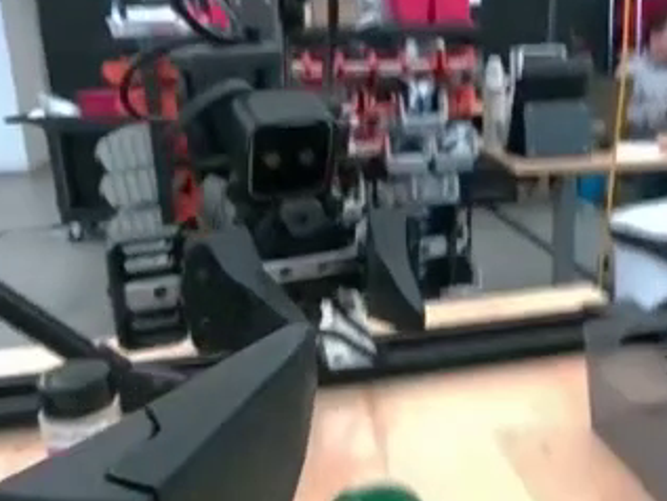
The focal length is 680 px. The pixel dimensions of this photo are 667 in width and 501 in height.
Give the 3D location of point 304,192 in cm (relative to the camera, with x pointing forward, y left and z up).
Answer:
(36.4, 1.4, 3.0)

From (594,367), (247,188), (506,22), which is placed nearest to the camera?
(247,188)

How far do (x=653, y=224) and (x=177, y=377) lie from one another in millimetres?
1779

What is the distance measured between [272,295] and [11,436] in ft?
1.40

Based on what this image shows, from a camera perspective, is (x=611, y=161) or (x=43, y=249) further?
(x=43, y=249)

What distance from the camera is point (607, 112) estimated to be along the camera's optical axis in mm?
2217

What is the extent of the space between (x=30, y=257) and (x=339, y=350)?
3.59 metres

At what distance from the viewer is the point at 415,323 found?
29.8 cm

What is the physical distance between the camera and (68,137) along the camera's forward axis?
3.55 metres

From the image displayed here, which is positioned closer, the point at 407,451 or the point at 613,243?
the point at 407,451

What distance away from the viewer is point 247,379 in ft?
0.28

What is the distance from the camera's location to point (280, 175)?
13.90 inches

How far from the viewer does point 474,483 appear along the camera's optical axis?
19.26 inches

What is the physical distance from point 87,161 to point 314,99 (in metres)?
3.44

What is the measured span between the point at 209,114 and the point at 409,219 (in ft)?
0.41

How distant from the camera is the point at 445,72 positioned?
7.240ft

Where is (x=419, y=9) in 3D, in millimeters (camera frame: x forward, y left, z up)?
(2166, -283, 779)

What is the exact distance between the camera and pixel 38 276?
355.2 centimetres

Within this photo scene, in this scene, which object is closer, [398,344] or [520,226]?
[398,344]

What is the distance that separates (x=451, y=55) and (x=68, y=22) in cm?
283.1

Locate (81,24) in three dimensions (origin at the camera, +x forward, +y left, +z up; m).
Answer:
(4.155, 1.449, 1.320)

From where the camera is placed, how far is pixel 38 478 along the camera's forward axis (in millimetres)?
64

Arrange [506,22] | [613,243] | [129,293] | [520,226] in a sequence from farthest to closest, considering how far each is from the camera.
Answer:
[506,22], [520,226], [613,243], [129,293]
